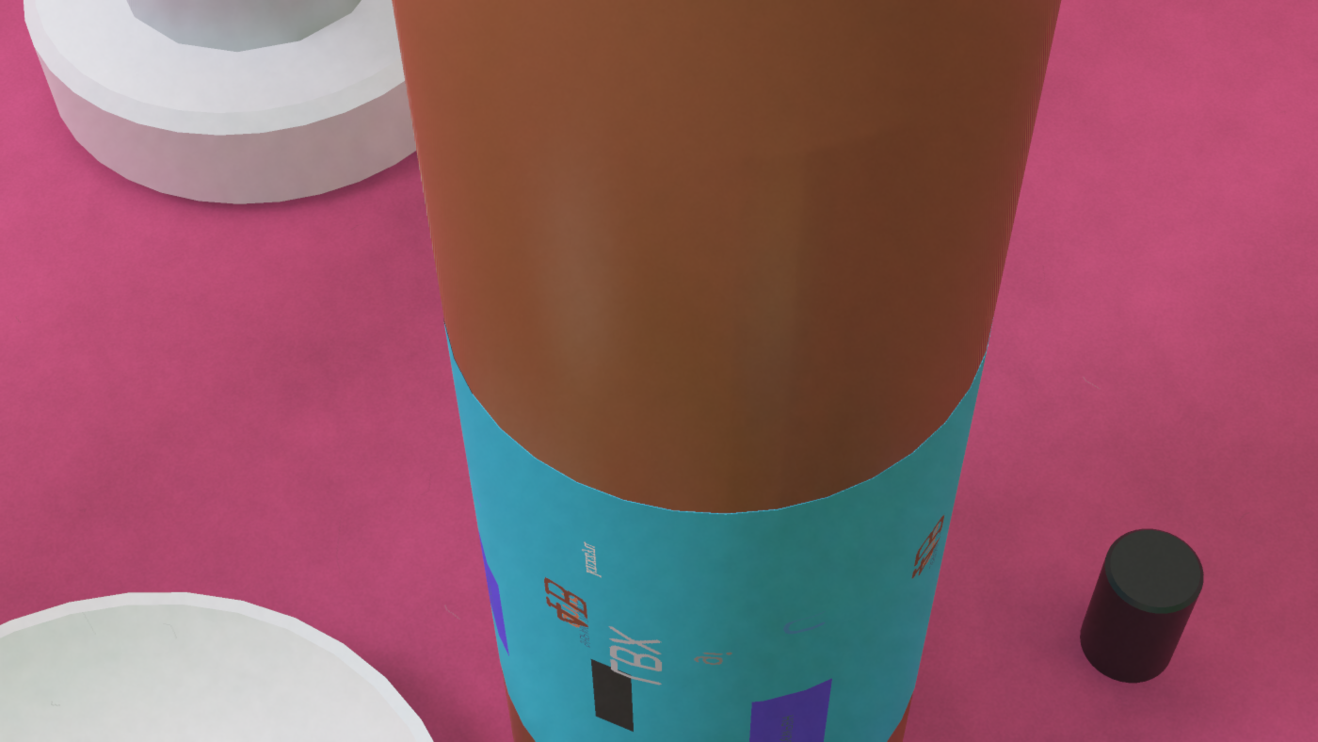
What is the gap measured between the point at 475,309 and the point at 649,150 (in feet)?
0.192

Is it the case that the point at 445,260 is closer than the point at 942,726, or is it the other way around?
the point at 445,260

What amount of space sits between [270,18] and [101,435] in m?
0.117

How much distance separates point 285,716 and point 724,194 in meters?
0.232

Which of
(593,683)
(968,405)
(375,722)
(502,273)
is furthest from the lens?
(375,722)

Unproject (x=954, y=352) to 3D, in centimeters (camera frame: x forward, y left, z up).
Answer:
(27.5, -4.2, 0.3)

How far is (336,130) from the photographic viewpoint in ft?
1.654

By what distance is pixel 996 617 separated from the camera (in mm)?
446

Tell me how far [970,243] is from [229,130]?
0.950ft

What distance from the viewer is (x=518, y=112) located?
0.225 m

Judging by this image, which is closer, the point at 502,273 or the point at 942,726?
the point at 502,273

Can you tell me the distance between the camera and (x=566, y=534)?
11.82 inches

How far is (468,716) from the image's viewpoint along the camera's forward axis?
0.433 m

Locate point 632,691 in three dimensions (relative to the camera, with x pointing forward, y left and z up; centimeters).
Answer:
(33.4, 0.5, -5.6)

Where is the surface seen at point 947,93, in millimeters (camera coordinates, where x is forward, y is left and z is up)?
(223, -34, 32)

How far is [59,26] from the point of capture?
0.515 meters

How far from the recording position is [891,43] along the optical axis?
0.217m

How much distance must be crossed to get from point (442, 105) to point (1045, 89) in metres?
0.339

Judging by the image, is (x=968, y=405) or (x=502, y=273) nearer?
(x=502, y=273)

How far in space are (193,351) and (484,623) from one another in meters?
0.112

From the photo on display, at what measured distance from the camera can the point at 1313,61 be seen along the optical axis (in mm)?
551

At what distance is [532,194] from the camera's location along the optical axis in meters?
0.236

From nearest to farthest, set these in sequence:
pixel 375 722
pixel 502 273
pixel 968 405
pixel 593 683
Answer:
pixel 502 273
pixel 968 405
pixel 593 683
pixel 375 722
